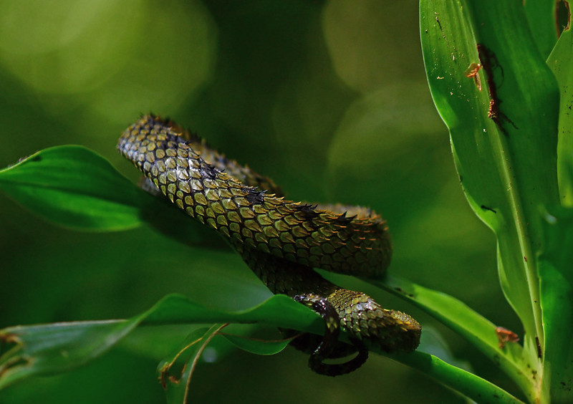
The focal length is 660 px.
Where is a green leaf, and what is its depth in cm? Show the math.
Position in the image: (462, 325)
Edge pixels: (364, 279), (531, 375)
Span in pixels = sqrt((531 - 364)^2 + (375 - 279)^2) = 193 px
Actual span ≈ 6.3 cm
Depth = focal length * actual span / span in pixels = 660 * 6.3 / 193 = 21.5 cm
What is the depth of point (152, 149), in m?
0.242
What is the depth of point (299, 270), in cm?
22.8
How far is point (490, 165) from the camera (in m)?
0.192
